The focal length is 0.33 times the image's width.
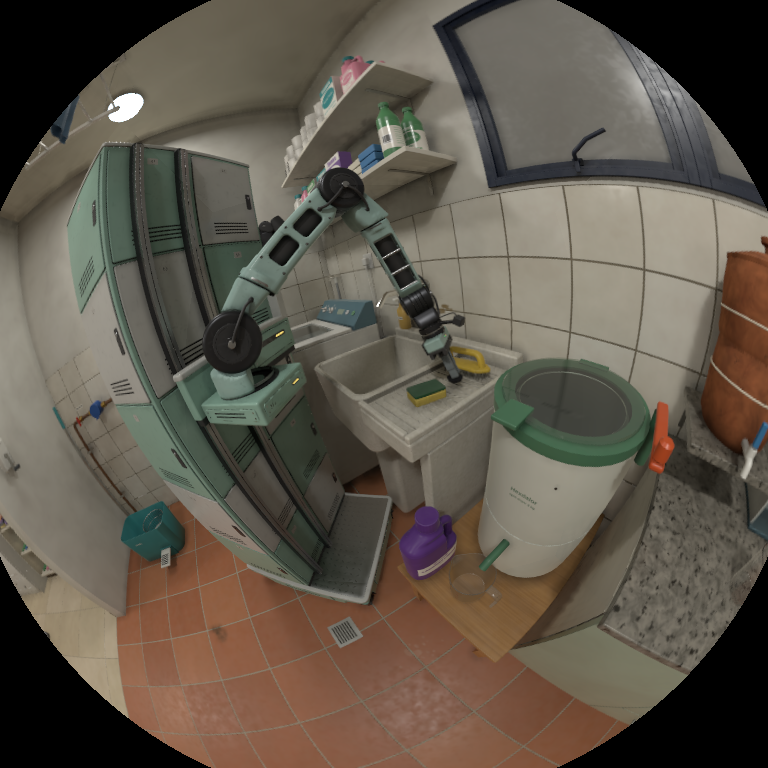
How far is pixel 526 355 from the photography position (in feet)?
2.347

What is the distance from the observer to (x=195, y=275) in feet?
1.461

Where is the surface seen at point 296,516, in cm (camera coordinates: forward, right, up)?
(81.3, -32.3, -49.0)

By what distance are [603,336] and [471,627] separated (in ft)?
2.755

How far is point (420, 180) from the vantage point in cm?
72.7

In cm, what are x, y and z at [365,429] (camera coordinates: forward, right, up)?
(79.4, -5.9, -14.4)

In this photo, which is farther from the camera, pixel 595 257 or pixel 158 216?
pixel 595 257

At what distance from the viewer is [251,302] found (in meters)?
0.402

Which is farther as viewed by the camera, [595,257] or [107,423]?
[107,423]

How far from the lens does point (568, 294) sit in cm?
51.7

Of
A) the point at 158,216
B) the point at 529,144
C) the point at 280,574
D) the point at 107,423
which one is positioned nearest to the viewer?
the point at 158,216

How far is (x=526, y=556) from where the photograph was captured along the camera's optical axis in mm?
434

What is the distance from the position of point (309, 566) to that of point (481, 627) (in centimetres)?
69.0

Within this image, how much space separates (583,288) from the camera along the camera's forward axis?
0.473 m

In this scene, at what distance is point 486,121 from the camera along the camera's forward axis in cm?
40.9

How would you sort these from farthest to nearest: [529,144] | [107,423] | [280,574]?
[107,423] > [280,574] > [529,144]

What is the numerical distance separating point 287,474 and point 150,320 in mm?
612

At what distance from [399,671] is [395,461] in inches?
37.34

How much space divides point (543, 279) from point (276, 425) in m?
0.926

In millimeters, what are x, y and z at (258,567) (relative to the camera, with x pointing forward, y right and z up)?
(822, -556, -813)

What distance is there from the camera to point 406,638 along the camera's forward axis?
0.658m

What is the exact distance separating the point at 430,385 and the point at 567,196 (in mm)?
642

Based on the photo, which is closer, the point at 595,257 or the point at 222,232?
the point at 595,257
